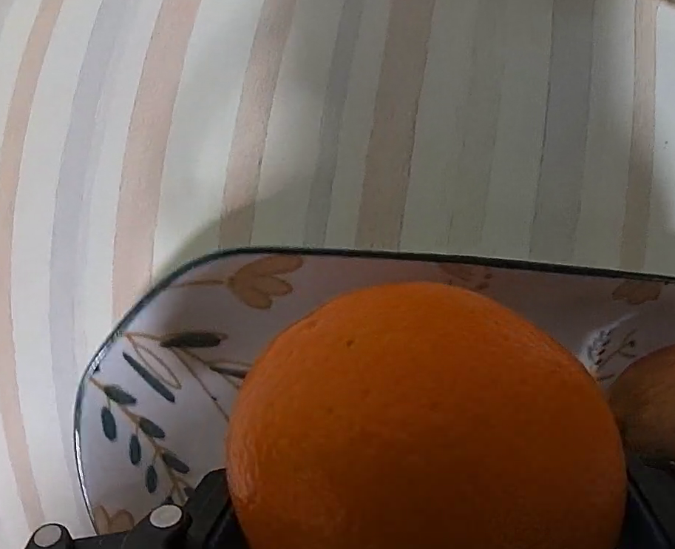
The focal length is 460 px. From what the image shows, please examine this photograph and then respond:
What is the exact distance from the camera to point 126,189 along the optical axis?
140 mm

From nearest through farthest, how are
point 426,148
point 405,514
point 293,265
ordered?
1. point 405,514
2. point 293,265
3. point 426,148

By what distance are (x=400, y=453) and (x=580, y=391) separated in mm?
36

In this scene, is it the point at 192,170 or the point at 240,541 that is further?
the point at 192,170

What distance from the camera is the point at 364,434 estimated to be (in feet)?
0.226

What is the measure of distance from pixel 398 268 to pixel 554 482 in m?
0.068

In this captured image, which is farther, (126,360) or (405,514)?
(126,360)

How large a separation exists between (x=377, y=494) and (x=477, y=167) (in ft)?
0.358

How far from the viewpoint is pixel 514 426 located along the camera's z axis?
0.222 ft

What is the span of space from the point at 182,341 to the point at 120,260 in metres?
0.041

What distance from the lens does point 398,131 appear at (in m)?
0.139

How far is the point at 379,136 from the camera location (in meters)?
0.139

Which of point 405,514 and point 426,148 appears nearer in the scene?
point 405,514

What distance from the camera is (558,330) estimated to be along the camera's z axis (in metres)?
0.122

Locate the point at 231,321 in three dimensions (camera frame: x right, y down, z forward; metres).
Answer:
(-0.030, 0.013, 0.125)

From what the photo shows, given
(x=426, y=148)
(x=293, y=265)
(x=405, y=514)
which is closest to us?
(x=405, y=514)

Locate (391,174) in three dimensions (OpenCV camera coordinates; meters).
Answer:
(0.016, -0.032, 0.140)

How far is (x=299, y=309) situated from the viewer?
0.403 ft

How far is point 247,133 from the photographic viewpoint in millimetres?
139

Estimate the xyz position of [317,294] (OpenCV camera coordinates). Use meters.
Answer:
(-0.005, 0.005, 0.121)

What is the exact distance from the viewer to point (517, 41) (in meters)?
0.136

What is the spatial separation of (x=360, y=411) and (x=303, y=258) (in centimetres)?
5.6
